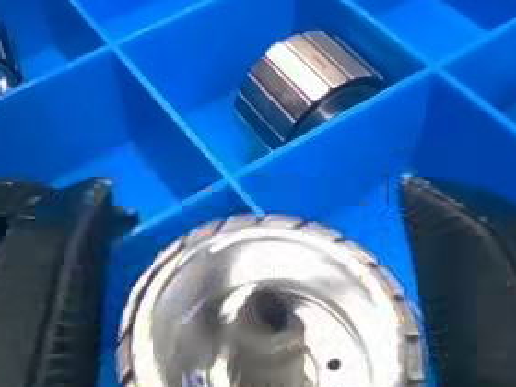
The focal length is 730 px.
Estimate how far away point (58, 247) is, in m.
0.080
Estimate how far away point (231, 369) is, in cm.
10.7
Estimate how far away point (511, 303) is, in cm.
7.2
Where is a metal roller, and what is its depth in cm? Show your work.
Pixel: (269, 356)
Opposite edges: (120, 382), (422, 382)
Size in the image = 422 - 120 = 302 px
True size ≈ 4.3 cm
Distance from the camera = focal length · true size / size in the image = 730 · 4.3 / 302 = 10.4 cm
